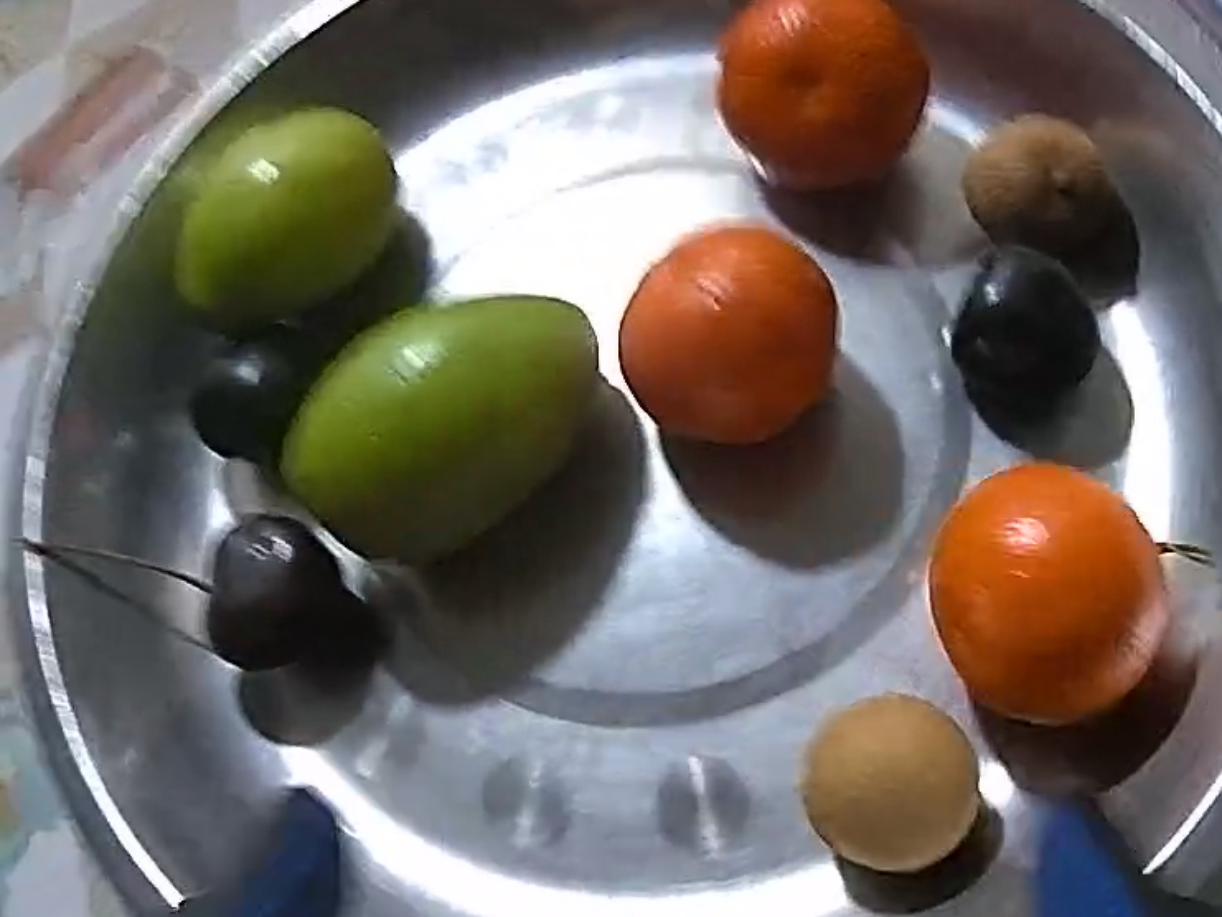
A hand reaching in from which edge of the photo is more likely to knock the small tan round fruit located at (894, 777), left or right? Right.
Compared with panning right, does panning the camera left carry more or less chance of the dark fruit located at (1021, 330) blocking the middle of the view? Less.
